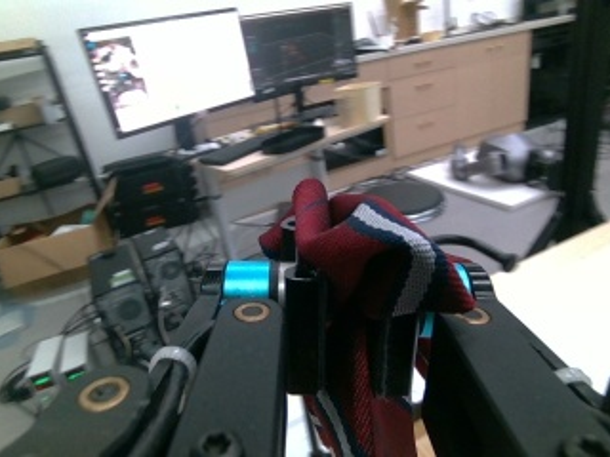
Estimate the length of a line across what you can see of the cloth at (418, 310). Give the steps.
Physical size ≈ 2.7 cm
Opposite edges: (331, 320), (473, 304)
Size in the image = √((473 − 331)² + (320 − 304)²) = 143 px
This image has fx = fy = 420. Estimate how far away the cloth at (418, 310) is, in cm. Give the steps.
Distance from the camera = focal length × physical size ÷ size in the image = 420 × 2.7 ÷ 143 = 7.9 cm
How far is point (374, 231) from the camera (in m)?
0.075
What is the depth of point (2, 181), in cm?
238.1
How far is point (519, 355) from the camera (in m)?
0.061
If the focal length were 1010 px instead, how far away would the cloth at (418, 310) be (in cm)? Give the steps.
Distance from the camera = focal length × physical size ÷ size in the image = 1010 × 2.7 ÷ 143 = 19.1 cm
